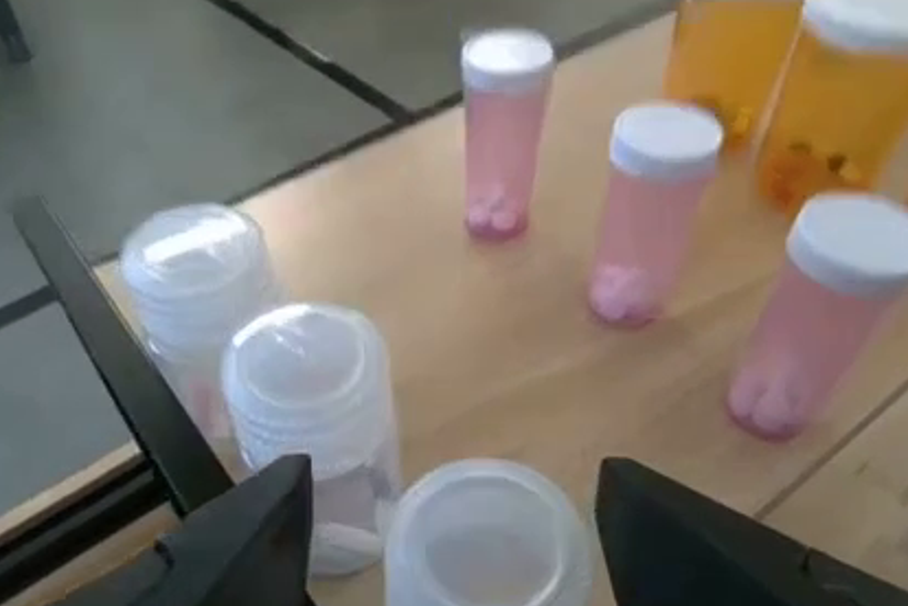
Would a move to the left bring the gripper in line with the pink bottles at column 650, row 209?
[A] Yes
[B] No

B

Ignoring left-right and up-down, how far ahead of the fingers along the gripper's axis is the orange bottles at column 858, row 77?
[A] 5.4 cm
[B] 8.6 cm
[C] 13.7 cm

C

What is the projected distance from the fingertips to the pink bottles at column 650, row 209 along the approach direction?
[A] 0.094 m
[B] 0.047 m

A

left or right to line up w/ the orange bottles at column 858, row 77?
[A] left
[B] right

B

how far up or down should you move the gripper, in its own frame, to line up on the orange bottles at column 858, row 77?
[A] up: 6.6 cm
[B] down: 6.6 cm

A

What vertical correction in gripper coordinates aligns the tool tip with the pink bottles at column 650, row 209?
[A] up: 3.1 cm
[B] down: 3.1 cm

A

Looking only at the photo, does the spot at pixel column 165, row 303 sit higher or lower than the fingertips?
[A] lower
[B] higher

B

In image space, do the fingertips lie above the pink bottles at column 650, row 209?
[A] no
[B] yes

A

